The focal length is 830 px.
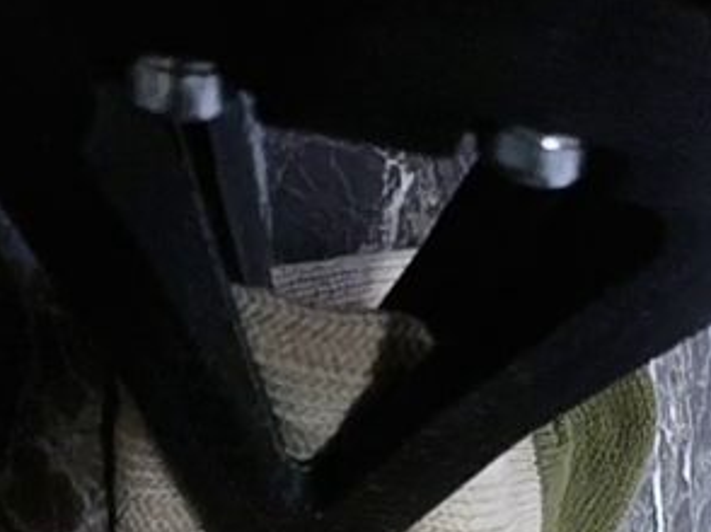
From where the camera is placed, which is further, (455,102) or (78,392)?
(78,392)

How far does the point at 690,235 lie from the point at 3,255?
0.073m

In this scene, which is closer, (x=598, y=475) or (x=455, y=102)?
(x=455, y=102)

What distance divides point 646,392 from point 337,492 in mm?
118

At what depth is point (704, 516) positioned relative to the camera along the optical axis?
22.9cm

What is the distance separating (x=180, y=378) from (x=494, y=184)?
3.6 centimetres

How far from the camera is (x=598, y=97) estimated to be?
38 mm

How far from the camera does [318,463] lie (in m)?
0.082

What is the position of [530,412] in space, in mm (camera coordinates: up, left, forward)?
(-12, -14, 64)

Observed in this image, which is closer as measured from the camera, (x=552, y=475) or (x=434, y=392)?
(x=434, y=392)

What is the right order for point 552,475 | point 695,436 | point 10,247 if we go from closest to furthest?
1. point 10,247
2. point 552,475
3. point 695,436

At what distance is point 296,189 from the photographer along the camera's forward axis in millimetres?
123

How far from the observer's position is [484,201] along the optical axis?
8.1 cm

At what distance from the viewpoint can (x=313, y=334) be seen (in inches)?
3.23

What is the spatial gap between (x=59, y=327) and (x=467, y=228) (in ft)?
0.156

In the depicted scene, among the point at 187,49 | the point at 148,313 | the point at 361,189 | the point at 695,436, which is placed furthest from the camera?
the point at 695,436

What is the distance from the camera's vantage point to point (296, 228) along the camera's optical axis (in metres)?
0.122

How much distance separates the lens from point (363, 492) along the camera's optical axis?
0.247ft

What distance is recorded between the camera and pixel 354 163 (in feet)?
0.438

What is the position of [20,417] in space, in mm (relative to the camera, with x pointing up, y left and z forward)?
(-16, 38, 86)

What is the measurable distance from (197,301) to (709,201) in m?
0.037

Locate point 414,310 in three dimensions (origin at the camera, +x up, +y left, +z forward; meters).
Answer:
(-0.005, -0.006, 0.085)

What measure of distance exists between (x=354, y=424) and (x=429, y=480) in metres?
0.010
